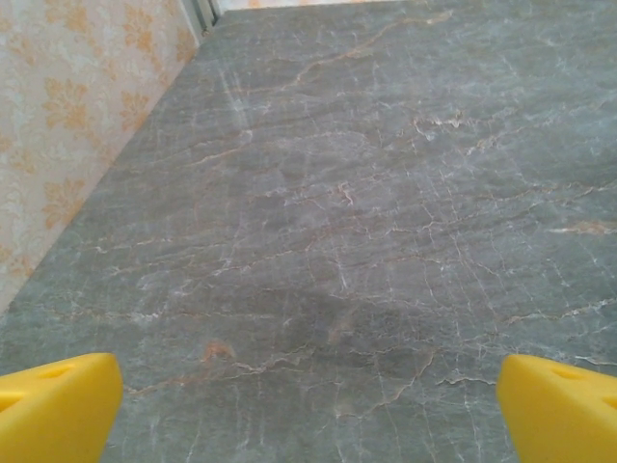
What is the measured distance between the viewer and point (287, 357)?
0.710ft

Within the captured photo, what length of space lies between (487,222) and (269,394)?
17.1cm

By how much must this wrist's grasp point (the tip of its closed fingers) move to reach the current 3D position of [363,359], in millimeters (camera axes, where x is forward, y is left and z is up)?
(115, -32, -35)

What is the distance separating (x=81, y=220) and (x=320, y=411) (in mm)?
250

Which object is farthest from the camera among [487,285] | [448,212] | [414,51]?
[414,51]

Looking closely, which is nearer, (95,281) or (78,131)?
(95,281)

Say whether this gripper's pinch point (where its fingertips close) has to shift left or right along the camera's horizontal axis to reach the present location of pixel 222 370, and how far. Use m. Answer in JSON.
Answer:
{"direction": "left", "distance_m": 0.048}

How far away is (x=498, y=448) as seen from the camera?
6.83 inches

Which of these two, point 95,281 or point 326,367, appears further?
point 95,281

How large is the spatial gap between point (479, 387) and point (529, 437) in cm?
11.9

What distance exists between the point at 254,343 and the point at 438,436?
10.8cm

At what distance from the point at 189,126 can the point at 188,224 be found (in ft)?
0.40

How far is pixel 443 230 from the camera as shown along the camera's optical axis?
9.72 inches

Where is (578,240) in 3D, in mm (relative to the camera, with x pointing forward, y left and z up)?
(226, -165, -5)

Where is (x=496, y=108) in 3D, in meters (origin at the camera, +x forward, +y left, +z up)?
(0.304, -0.156, 0.100)

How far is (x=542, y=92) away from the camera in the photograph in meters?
0.31

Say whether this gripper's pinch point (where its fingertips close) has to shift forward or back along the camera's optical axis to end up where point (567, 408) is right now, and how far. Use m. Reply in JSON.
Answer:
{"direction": "back", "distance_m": 0.023}

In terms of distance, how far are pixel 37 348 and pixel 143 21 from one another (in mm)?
383

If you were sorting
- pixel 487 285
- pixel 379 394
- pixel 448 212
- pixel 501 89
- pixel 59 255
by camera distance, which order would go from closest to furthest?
pixel 379 394
pixel 487 285
pixel 448 212
pixel 59 255
pixel 501 89

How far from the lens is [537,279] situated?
217mm

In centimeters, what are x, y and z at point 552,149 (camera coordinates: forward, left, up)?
(27.0, -17.9, 6.0)

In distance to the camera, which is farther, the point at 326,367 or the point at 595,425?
the point at 326,367

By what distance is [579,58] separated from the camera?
12.66 inches

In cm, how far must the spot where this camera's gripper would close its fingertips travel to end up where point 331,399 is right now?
11.9

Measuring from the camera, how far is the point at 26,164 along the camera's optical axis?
33.4 cm

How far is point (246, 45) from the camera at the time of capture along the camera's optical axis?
1.442ft

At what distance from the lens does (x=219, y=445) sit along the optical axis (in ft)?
0.64
